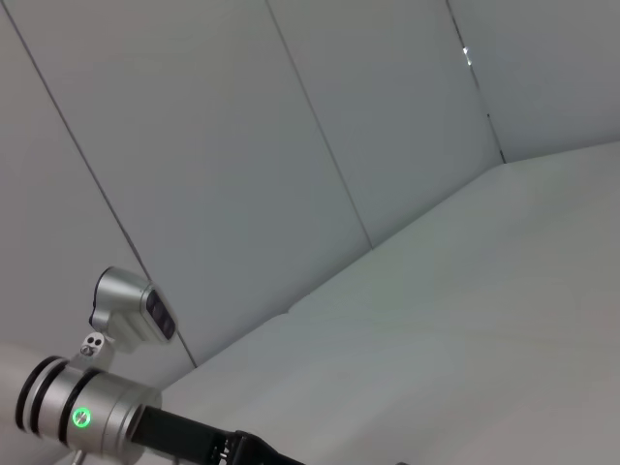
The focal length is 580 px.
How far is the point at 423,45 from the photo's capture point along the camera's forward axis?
45.53 inches

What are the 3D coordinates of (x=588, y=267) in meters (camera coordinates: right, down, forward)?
(0.291, 0.035, 0.632)

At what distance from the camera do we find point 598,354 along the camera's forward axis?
19.02 inches

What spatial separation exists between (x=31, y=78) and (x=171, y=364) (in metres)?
0.448

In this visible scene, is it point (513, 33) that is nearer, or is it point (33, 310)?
point (33, 310)

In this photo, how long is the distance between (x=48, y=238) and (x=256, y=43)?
0.455m

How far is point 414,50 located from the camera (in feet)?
3.757

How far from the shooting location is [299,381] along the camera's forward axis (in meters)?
0.684

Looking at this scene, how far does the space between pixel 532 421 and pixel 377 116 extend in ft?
2.474

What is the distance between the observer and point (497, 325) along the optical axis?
601 millimetres

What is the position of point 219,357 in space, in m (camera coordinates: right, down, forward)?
(-0.145, 0.185, 0.885)

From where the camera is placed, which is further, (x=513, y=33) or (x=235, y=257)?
(x=513, y=33)

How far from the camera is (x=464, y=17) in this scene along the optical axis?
1170mm

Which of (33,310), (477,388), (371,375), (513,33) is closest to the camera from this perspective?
(477,388)

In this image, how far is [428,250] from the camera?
92.0cm

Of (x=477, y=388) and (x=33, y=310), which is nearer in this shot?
(x=477, y=388)

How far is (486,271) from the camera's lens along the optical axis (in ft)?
2.436

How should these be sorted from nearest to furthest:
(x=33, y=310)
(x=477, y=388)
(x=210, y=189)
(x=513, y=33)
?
(x=477, y=388), (x=33, y=310), (x=210, y=189), (x=513, y=33)

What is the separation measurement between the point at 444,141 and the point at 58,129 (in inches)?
27.95

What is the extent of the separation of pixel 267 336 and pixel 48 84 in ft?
1.540

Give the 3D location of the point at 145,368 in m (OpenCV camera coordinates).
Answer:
(-0.248, 0.195, 0.861)

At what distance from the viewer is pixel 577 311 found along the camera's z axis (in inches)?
22.03

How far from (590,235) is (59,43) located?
74.7cm
